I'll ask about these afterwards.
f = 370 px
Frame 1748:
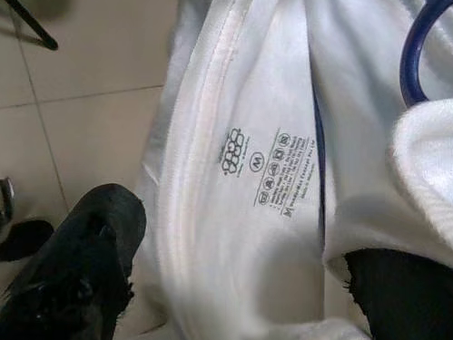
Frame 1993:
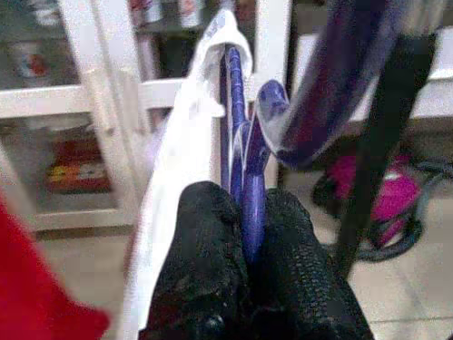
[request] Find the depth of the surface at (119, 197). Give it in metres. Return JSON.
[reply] {"result_m": 0.920}
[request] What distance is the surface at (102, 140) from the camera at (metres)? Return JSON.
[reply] {"result_m": 0.801}
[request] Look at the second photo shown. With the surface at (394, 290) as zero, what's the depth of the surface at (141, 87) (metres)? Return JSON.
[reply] {"result_m": -0.166}
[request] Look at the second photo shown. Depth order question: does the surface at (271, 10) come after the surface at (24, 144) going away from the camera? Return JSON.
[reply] {"result": false}
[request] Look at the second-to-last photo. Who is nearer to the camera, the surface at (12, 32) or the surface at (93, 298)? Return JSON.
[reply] {"result": "surface at (93, 298)"}
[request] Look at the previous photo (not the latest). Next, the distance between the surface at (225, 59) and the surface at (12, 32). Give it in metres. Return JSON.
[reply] {"result_m": 0.919}
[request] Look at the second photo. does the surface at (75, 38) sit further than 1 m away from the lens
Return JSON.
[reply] {"result": false}
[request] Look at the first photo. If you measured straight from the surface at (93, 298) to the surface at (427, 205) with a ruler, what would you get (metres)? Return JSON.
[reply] {"result_m": 0.059}
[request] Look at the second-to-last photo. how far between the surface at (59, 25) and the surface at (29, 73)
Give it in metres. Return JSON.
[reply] {"result_m": 0.149}
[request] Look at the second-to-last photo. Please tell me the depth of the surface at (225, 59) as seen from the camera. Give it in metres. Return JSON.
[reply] {"result_m": 0.117}
